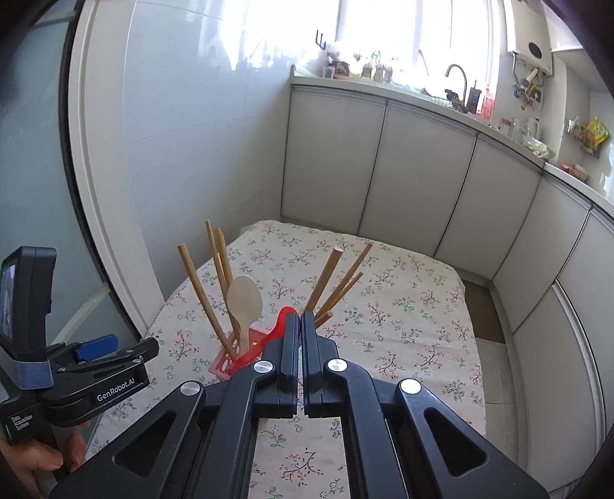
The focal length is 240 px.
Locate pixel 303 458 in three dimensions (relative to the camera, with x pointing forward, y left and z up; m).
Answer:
(0.225, -0.004, -0.258)

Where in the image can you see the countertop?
(480,115)

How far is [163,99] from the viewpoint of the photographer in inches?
13.14

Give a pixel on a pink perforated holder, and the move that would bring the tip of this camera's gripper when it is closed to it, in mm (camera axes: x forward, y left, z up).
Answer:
[225,365], offset (117, 89, -87)

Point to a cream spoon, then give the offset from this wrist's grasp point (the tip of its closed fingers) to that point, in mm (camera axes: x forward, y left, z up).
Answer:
(245, 299), offset (97, 55, -4)

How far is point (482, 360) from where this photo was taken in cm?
67.4

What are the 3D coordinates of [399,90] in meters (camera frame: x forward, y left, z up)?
(1.074, -0.612, 1.036)

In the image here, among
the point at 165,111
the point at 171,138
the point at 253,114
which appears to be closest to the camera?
the point at 165,111

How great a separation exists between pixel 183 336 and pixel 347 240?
46.1cm

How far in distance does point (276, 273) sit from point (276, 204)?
0.685 m

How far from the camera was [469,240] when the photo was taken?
0.916 metres

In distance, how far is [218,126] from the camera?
0.538 meters

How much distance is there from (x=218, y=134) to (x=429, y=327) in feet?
2.293

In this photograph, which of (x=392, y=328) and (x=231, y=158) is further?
(x=231, y=158)

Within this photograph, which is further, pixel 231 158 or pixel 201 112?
pixel 231 158

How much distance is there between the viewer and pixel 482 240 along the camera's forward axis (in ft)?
2.910

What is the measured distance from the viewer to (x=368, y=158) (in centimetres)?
90.0

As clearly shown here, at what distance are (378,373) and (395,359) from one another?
0.050m

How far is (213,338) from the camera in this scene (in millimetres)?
355

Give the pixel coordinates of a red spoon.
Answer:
(282,317)

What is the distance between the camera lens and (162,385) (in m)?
0.270
